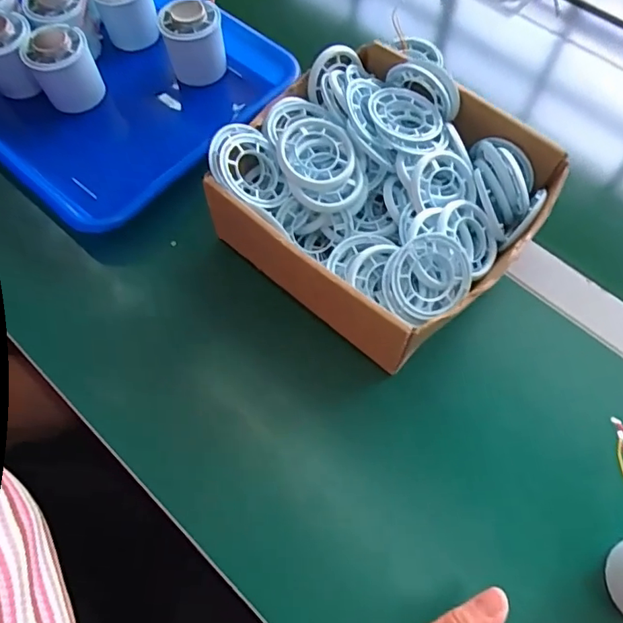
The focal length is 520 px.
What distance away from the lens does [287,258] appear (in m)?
0.35

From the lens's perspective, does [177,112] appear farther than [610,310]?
Yes

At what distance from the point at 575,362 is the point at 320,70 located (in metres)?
0.30

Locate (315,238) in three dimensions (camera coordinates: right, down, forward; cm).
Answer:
(0.3, -5.7, 40.8)

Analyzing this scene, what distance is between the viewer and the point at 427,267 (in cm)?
35.8

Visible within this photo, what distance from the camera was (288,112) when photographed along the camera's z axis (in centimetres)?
40.2

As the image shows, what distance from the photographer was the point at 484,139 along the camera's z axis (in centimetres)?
39.7

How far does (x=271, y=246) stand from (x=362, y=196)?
80 mm

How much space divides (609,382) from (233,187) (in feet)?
1.00

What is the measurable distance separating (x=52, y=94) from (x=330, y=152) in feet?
0.88

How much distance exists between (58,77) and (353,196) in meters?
0.28

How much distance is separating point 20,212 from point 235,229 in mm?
187

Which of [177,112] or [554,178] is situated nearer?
[554,178]

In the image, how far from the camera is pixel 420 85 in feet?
1.32

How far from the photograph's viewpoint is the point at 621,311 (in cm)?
40.1

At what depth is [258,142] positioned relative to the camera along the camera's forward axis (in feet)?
1.25

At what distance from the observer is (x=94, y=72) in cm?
46.5

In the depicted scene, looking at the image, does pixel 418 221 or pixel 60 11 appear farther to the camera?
pixel 60 11

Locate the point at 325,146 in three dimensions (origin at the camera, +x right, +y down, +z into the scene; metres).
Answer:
(0.011, -0.122, 0.384)

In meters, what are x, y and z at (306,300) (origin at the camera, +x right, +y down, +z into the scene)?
(-0.004, -0.008, 0.388)

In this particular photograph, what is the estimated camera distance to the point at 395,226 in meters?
0.39

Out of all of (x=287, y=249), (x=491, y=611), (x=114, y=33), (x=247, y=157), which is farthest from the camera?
(x=114, y=33)

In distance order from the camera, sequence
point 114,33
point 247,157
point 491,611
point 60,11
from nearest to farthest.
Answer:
point 491,611 < point 247,157 < point 60,11 < point 114,33
